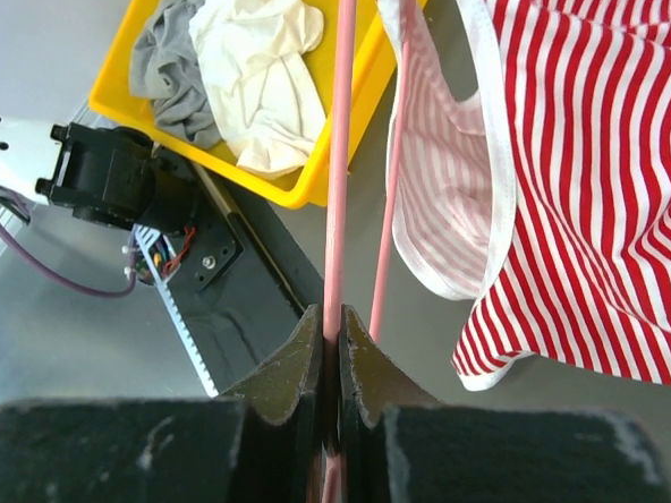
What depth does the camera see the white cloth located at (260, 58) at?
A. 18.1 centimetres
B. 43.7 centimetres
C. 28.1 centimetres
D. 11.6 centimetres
B
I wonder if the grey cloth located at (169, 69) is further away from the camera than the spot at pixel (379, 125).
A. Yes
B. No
A
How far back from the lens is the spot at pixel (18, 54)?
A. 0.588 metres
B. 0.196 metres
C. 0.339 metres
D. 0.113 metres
A
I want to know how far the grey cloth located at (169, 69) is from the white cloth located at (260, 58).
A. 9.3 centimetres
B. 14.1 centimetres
B
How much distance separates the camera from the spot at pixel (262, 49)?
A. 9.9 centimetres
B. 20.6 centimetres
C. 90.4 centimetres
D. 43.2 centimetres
D
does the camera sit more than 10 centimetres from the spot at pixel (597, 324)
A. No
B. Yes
B
